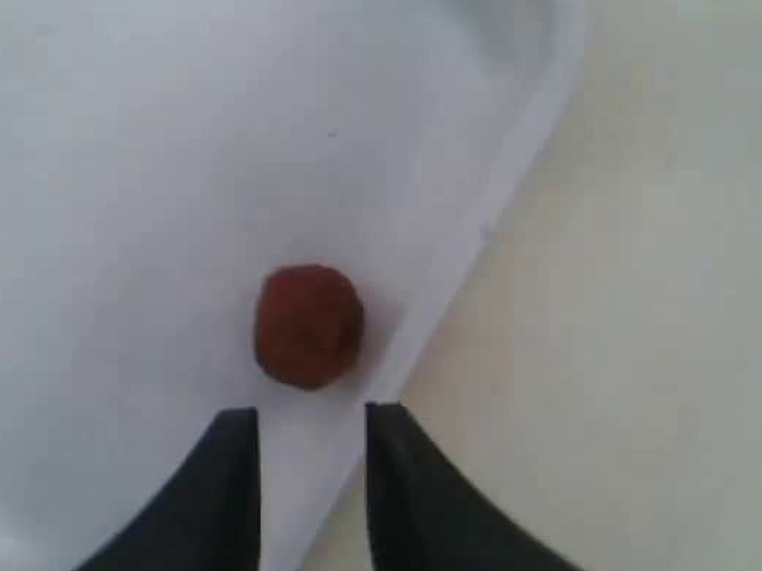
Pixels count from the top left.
After going 0.14m forward, am I still short of the tray at 12,140?
A. Yes B. No
B.

I'm trying to aim at the tray at 12,140 — tell me the sideways and up/down shift.
A. left by 0.069m / up by 0.041m B. right by 0.069m / up by 0.041m C. right by 0.069m / down by 0.041m D. left by 0.069m / down by 0.041m
A.

